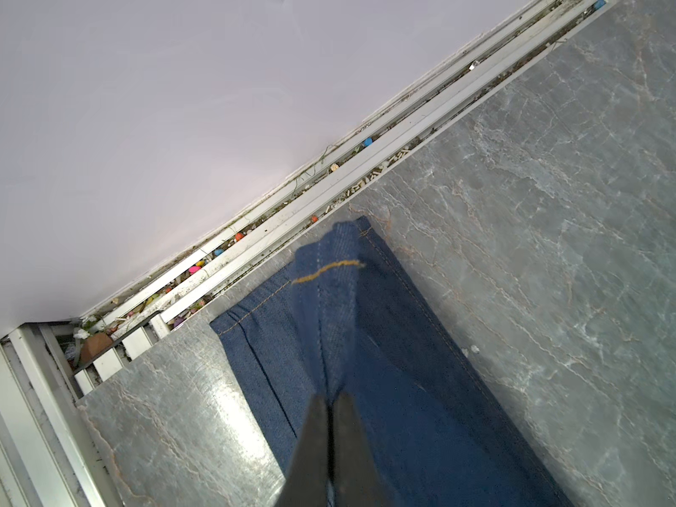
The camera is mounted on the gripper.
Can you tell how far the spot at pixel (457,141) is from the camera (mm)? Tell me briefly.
The spot at pixel (457,141) sits about 284 millimeters away.
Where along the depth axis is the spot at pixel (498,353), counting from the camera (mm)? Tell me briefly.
The depth is 254 millimeters.
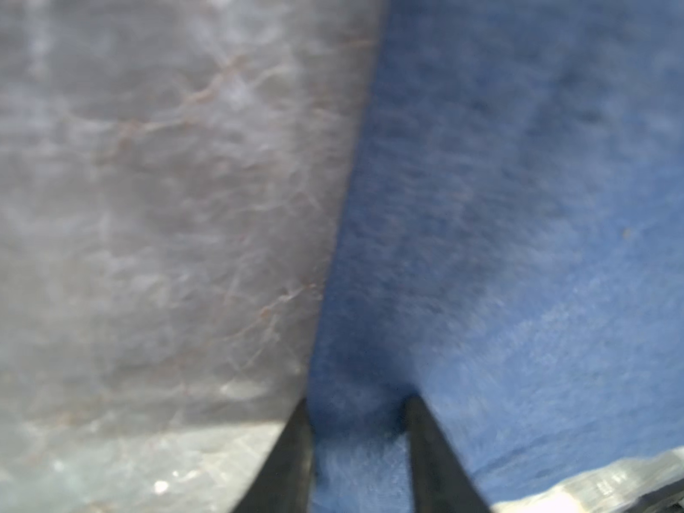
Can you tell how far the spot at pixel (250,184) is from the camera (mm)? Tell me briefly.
The spot at pixel (250,184) sits about 62 millimeters away.
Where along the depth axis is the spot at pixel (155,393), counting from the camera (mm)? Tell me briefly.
The depth is 81 millimeters.
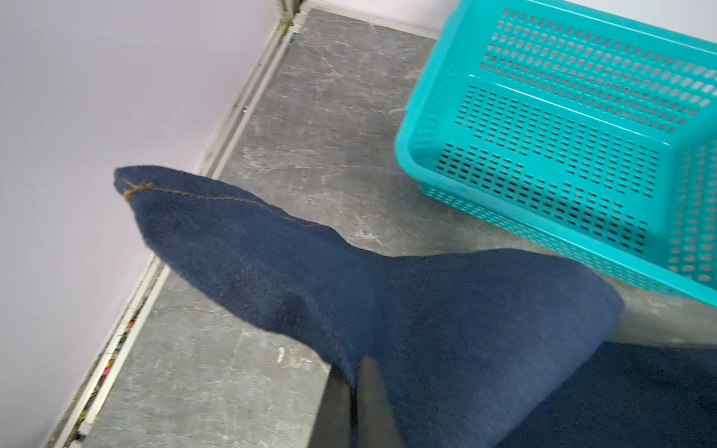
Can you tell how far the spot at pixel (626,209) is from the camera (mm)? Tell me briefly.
The spot at pixel (626,209) sits about 381 millimeters away.
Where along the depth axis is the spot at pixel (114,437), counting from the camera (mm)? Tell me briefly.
The depth is 318 millimeters.
